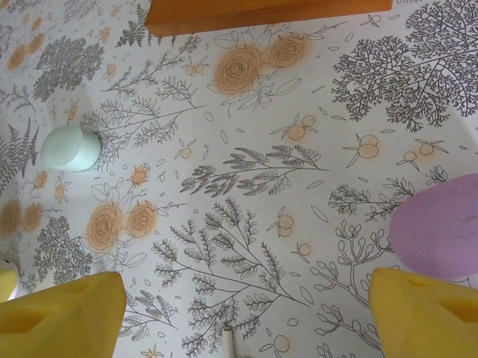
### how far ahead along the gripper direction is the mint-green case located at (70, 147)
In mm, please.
I'd say 186 millimetres.

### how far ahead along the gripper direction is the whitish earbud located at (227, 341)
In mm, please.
I'd say 53 millimetres.

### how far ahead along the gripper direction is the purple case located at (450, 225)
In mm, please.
I'd say 42 millimetres.

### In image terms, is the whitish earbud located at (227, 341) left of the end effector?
yes

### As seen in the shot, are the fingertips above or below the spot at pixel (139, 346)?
The fingertips appear above the spot at pixel (139, 346) in the shot.

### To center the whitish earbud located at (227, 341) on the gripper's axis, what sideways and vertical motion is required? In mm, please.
To center the whitish earbud located at (227, 341) on the tool axis, the gripper moves 10 millimetres to the left and 100 millimetres down.

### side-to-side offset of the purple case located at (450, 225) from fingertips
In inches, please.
About 3.6 inches to the right.

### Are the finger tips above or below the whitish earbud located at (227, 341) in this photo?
In the photo, the finger tips are above the whitish earbud located at (227, 341).

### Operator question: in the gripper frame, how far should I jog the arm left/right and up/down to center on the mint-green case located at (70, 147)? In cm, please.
Go 15.4 centimetres to the left and 2.6 centimetres down.

